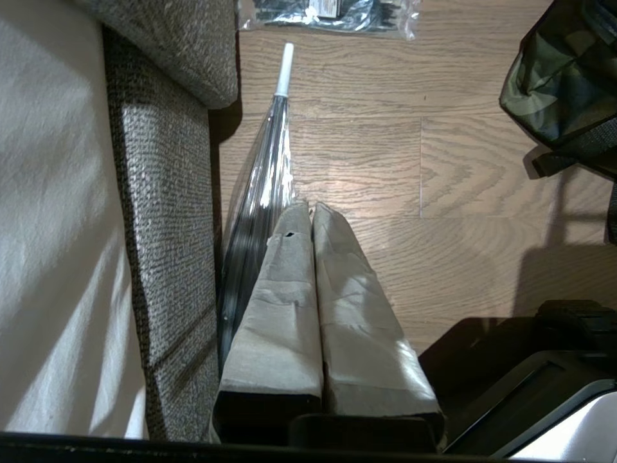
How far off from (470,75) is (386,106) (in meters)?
0.111

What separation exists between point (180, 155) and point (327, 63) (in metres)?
0.305

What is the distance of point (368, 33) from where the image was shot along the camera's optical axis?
1.784 feet

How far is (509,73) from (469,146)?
101 mm

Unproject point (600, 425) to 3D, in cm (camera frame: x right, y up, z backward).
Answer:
(21.4, -14.3, -32.8)

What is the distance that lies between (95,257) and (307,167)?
39.0 centimetres

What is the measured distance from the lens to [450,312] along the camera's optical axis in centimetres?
57.7

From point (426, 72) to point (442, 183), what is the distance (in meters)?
0.143

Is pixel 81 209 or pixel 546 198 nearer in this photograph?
pixel 81 209

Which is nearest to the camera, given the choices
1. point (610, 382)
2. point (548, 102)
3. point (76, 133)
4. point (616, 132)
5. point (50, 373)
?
point (50, 373)

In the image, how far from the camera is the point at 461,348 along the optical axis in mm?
582

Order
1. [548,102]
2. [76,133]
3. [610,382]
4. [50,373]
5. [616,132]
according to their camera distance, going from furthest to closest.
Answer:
[548,102] → [616,132] → [610,382] → [76,133] → [50,373]

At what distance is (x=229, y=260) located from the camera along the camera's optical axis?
51.7 cm

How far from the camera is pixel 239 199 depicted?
539 millimetres

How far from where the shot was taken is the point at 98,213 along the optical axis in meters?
0.196

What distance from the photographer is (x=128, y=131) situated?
23.8 cm

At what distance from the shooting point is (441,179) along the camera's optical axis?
0.564 meters

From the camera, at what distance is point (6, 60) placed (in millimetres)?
131

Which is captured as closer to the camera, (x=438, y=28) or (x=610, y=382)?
(x=610, y=382)

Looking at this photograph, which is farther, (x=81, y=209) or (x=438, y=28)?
(x=438, y=28)

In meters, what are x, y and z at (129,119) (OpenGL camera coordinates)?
(-0.106, 0.066, -0.238)

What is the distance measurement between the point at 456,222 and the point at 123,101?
45.2 cm

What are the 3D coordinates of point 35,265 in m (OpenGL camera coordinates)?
(-0.099, -0.013, -0.142)
